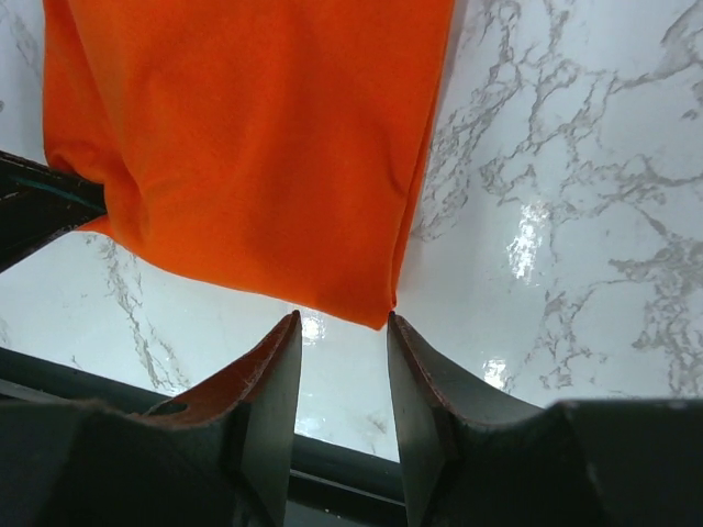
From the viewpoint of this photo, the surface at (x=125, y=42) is 15.3 cm away.
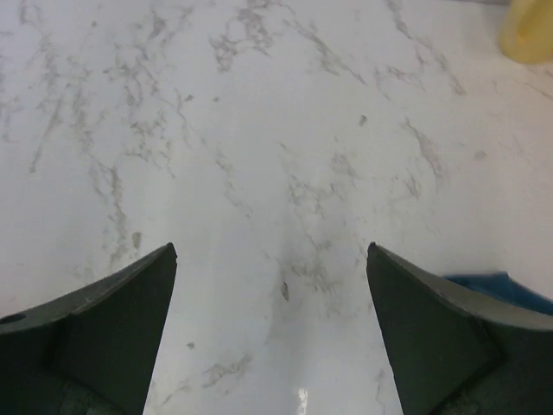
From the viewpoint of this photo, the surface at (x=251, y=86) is 33.2 cm away.
